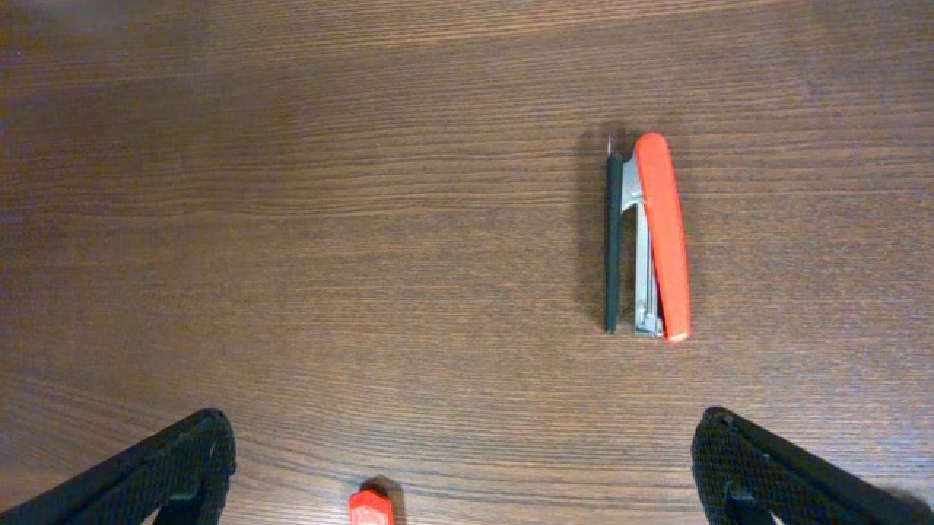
The lateral shift required before the jaws line up with the red stapler near (639, 180) is 8.7 cm to the right.
From where the picture was taken, the red stapler near (639, 180) is about 23.7 cm away.
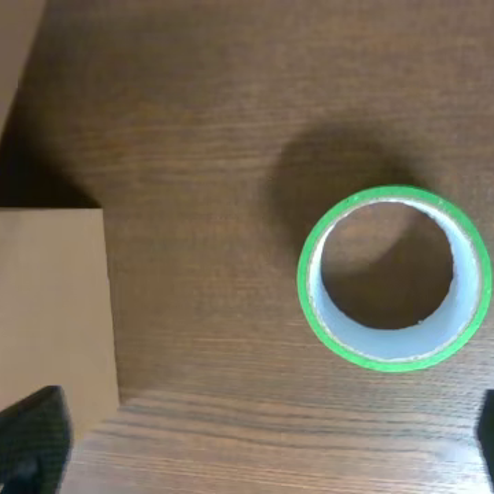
The lateral shift required before the jaws line up with the green-rimmed tape roll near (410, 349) is 6.7 cm to the right.
From where the picture was taken, the green-rimmed tape roll is about 22.4 cm away.
